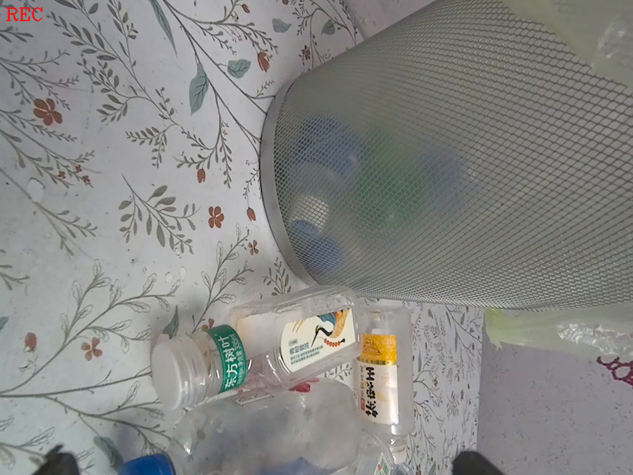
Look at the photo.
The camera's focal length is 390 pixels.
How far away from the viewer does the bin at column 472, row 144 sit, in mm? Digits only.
244
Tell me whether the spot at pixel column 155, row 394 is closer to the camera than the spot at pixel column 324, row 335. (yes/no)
Yes.
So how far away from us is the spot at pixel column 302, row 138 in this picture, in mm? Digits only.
323
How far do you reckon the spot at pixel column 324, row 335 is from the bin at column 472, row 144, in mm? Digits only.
154
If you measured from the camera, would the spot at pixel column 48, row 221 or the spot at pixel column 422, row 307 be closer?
spot at pixel column 48, row 221
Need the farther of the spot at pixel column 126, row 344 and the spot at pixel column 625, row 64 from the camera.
spot at pixel column 126, row 344
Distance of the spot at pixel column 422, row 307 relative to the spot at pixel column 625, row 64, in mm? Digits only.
468
